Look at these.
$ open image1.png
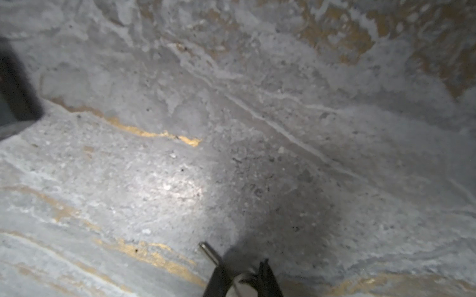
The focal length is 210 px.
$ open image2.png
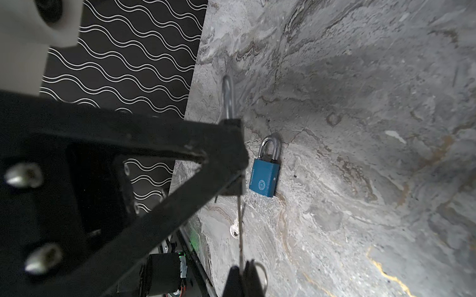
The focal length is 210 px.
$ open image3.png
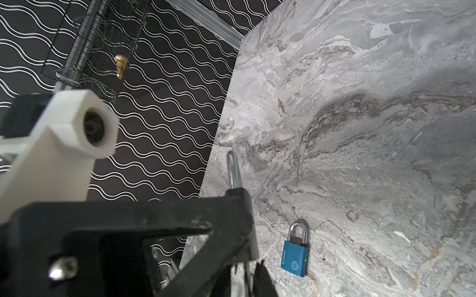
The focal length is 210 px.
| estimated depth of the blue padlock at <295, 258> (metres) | 0.272 |
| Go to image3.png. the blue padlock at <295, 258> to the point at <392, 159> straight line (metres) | 0.161 |
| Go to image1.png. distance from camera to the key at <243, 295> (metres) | 0.095 |
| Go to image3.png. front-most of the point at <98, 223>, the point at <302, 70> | point at <98, 223> |
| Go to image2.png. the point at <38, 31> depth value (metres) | 0.093 |
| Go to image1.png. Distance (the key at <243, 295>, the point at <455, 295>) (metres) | 0.091 |
